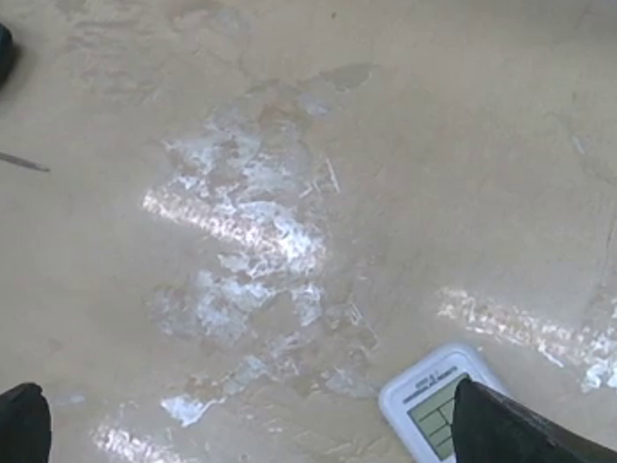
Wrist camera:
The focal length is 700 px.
Identify the one closer to the camera: the spot at pixel (481, 227) or the spot at pixel (60, 207). Format: JSON -> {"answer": "spot at pixel (481, 227)"}
How much more distant than the spot at pixel (317, 449) is the spot at pixel (108, 41)? [cm] No need to be exact. Format: JSON -> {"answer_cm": 9}
Find the distance between the spot at pixel (211, 398) and the camera. [cm] No need to be exact. Format: JSON -> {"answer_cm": 34}
The spot at pixel (209, 380) — depth? [cm] No need to be exact. Format: JSON -> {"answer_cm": 35}
Please verify whether the lens is less than 20 cm from the spot at pixel (395, 163). Format: JSON -> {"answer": false}
Can you measure the spot at pixel (395, 163) to the spot at pixel (211, 398)? [cm] No need to be exact. Format: JSON -> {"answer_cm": 15}
What is the Euclidean distance between the spot at pixel (317, 449) and the spot at pixel (481, 227)? [cm] No need to be exact. Format: JSON -> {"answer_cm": 13}
How far is it from the spot at pixel (108, 41) over to the spot at pixel (60, 207)? [cm] No need to be exact. Format: JSON -> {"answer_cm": 10}
